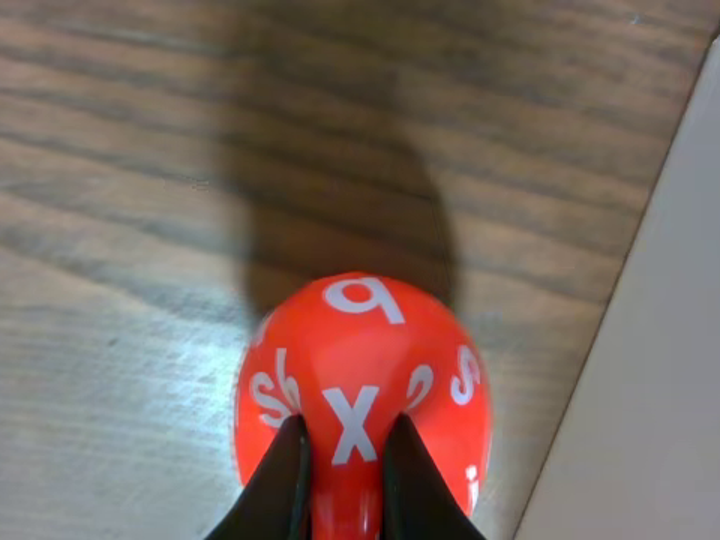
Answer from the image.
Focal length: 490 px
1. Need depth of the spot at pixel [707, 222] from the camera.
The depth is 11.7cm.
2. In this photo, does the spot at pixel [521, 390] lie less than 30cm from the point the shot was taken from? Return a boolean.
true
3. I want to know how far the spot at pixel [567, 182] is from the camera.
It's 13.6cm away.
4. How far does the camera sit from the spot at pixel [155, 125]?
Looks like 12.2cm.
